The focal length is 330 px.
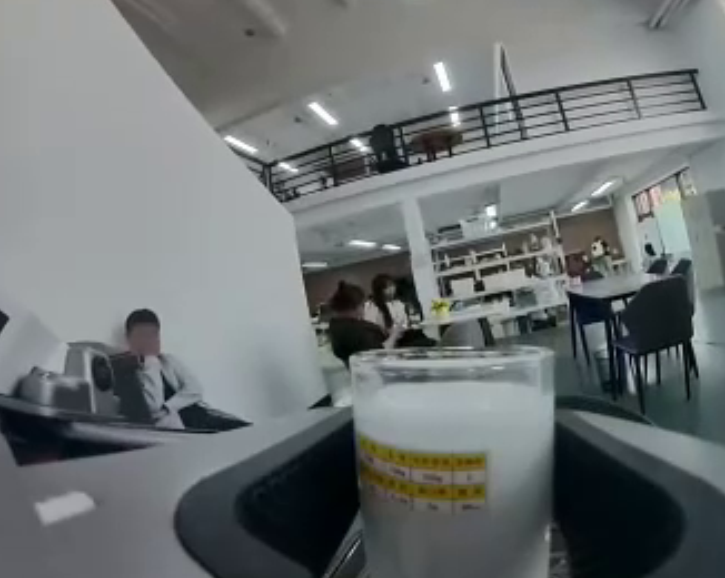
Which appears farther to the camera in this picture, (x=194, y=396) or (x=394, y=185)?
(x=394, y=185)

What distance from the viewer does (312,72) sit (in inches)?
197.73

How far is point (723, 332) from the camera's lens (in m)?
1.760

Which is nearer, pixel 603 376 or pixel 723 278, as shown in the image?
pixel 603 376

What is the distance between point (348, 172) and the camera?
16.485 feet

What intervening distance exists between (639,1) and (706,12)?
3.985ft

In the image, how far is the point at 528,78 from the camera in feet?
13.095

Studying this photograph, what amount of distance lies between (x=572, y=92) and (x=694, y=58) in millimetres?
2261

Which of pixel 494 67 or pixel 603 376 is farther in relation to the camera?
pixel 494 67

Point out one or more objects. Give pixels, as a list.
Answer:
- cup (454,494)

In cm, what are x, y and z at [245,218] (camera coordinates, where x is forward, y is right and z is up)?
(278.5, -97.6, 55.6)

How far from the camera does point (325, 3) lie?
4.380m

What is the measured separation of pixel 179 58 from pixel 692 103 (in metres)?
8.746

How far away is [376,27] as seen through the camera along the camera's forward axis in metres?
4.504

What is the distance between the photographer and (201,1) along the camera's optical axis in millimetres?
4037

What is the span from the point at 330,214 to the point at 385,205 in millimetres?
823

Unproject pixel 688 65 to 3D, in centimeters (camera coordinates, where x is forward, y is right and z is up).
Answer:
(287.2, 489.1, 353.7)

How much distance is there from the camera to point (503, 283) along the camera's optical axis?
411.7 centimetres
